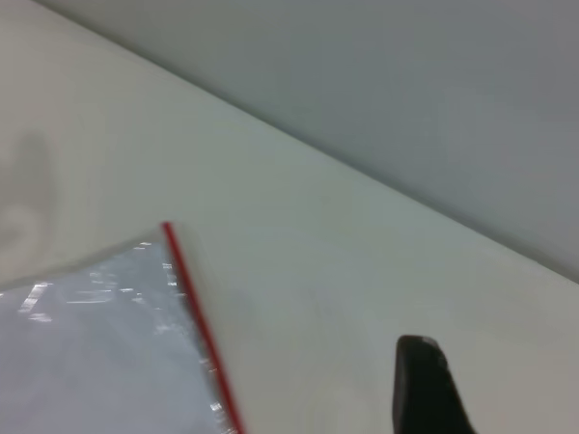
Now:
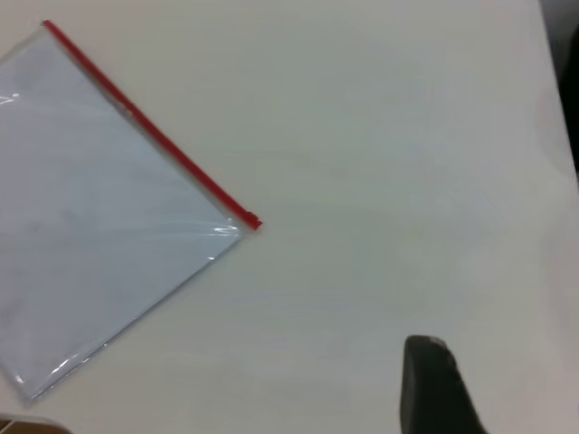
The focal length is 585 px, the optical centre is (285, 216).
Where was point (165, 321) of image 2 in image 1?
out of view
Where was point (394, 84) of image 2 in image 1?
[487, 422]
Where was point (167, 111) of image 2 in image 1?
[235, 362]
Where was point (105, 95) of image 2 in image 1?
[182, 320]
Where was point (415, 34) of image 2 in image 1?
[535, 359]
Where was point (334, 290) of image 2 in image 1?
out of view
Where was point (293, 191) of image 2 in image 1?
out of view
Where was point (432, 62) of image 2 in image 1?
[541, 407]
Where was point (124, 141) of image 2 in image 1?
[179, 386]
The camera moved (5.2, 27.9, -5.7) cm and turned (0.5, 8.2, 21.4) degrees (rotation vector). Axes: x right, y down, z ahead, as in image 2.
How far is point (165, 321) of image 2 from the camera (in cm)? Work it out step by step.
In image 1: out of view, so can't triangulate
Depth ~ 49.6 cm
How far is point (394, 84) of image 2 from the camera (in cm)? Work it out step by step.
In image 1: (487, 422)
Lens distortion: small
With the camera's turn undone = (487, 422) rotated by (-0.5, -8.2, -21.4) degrees = (458, 349)
Disparity in y = 349 - 84 = 265 px
Pixels from centre = 349 - 216 = 133 px
Depth = (focal length * move down - pixels from centre * move ahead) / disparity = (585 * 27.9 - 133 * (-5.7)) / 265 = (16321.5 - (-758.1)) / 265 = 17079.6 / 265 = 64.5 cm
